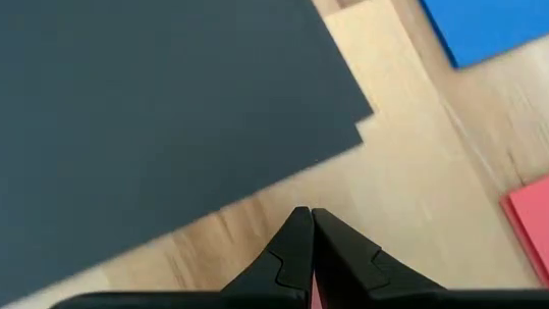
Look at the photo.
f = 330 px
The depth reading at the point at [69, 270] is 11.0cm.
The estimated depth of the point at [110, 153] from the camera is 11.6cm.
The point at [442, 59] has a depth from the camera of 11.9cm.
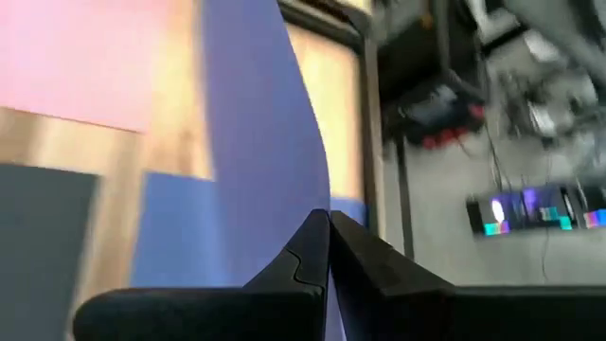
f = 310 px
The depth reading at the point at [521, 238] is 209.7cm.
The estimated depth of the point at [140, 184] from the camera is 33.3cm.
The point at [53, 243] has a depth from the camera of 28.4cm.
